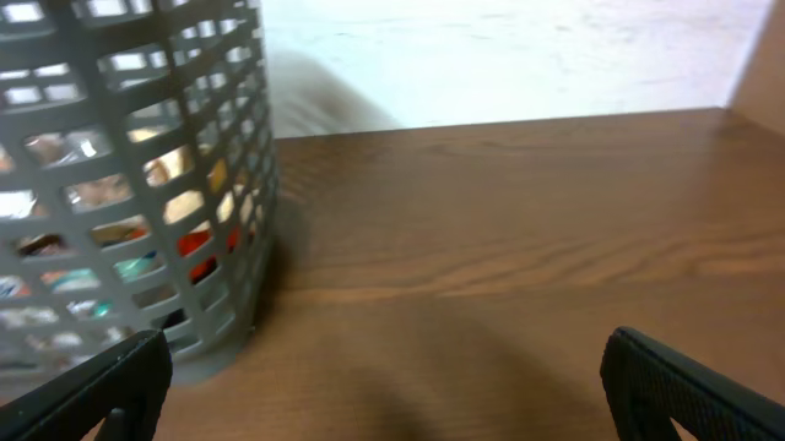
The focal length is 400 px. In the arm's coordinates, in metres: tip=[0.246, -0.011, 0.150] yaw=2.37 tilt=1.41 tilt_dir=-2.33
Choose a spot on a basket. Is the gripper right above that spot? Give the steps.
Basket: at (140, 170)
Spot straight below the gripper: below the image
Gap right in the image ≈ -0.107 m
Gap up in the image ≈ 0.093 m
Image right, in the arm's axes = (cos(yaw), sin(yaw)) = (cos(2.37), sin(2.37)) = (-0.717, 0.697)
Image up, in the arm's axes = (-sin(yaw), cos(yaw)) = (-0.697, -0.717)
Move = gap right × image right + gap up × image up = -0.107 × (-0.717, 0.697) + 0.093 × (-0.697, -0.717) = (0.012, -0.141) m
Target = tip + move = (0.246, -0.011) + (0.012, -0.141) = (0.258, -0.152) m
Distance to move = √(0.012² + (-0.141)²) = 0.142 m
Lined up (within 0.02 m)? 0.142 ≥ 0.02, so no
